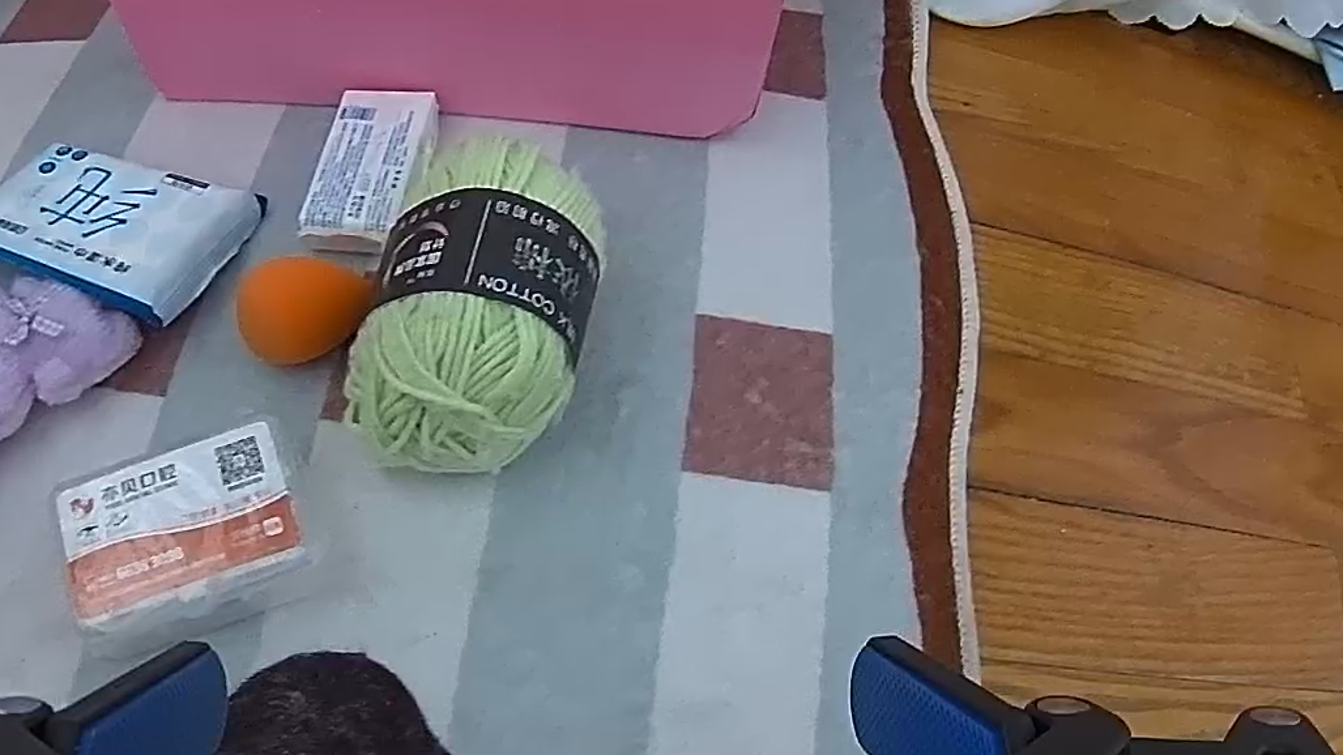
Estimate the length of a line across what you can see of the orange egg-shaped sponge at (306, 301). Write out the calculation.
Real size: about 3.9 cm
Edge pixels: (306, 256), (306, 362)
Size in the image = 362 - 256 = 106 px
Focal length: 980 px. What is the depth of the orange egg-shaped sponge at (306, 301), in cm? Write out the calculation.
Depth = focal length * real size / size in the image = 980 * 3.9 / 106 = 36.1 cm
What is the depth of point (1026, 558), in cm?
33.0
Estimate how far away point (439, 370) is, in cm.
28.1
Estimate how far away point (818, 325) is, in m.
0.371
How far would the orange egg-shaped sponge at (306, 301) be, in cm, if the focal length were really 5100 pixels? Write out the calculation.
Depth = focal length * real size / size in the image = 5100 * 3.9 / 106 = 187.6 cm
